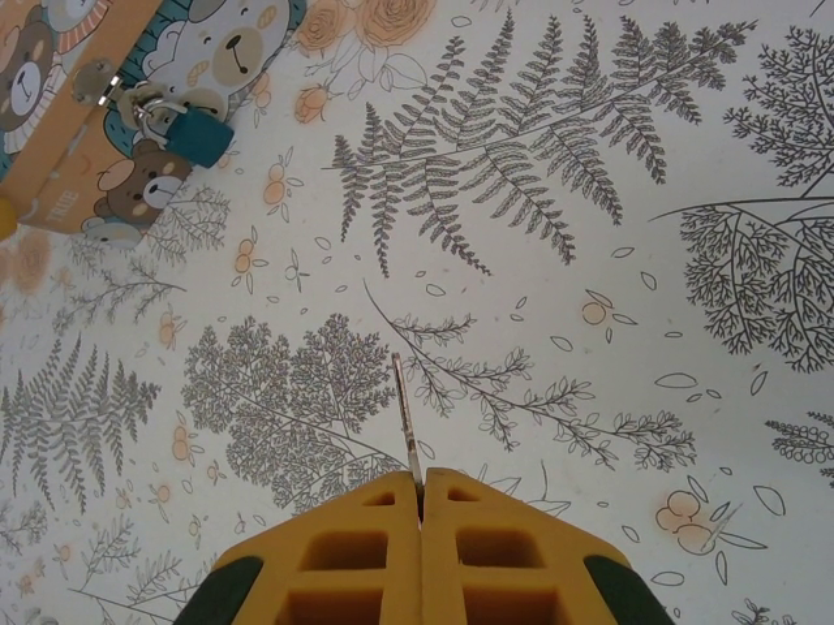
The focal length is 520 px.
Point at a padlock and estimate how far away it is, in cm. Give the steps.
Location: (196, 136)
Edges: (170, 150), (191, 108)
Span in the image = √((191 - 170)² + (150 - 108)²) = 47 px
Real span ≈ 2.3 cm
Depth = focal length × real span / span in the image = 520 × 2.3 / 47 = 25.4 cm
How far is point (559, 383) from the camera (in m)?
0.17
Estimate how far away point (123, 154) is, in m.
0.24
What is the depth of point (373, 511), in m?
0.08
